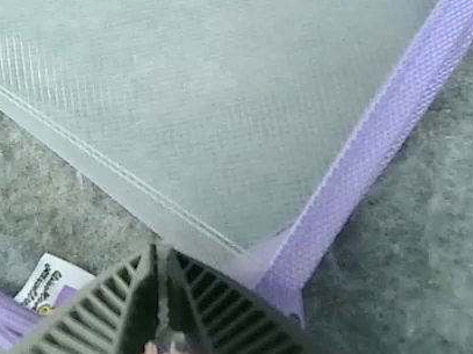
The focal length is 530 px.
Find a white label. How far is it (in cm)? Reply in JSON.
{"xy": [51, 284], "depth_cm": 14.1}
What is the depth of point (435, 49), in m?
0.14
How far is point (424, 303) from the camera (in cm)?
13.5
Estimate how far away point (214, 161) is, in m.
0.15
